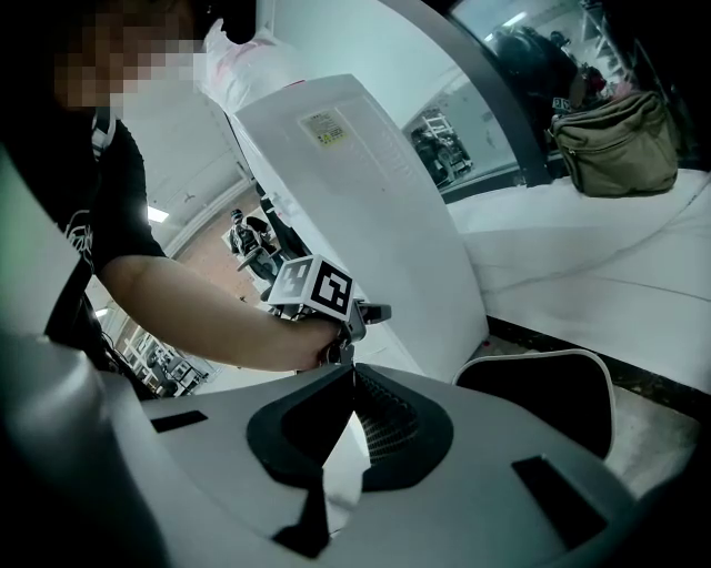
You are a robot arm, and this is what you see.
Measured point to point, the spot at pixel (x=219, y=253) and the white box at (x=368, y=210) are 4.062 m apart.
The real-world distance between the spot at pixel (x=303, y=342) and the spot at pixel (x=211, y=368) is approximately 3.261 m.
From where the picture was taken, the white box at (x=368, y=210) is about 0.279 m away.
For the spot at pixel (x=211, y=368) versus the spot at pixel (x=401, y=192), closer to the camera is the spot at pixel (x=401, y=192).
Measured from the camera, the spot at pixel (x=388, y=242) is 0.300 m away.
Of the spot at pixel (x=219, y=253) and the spot at pixel (x=276, y=231), the one with the larger depth is the spot at pixel (x=219, y=253).
Between the spot at pixel (x=410, y=246) and the spot at pixel (x=303, y=342), the one that lies farther from the camera is the spot at pixel (x=410, y=246).
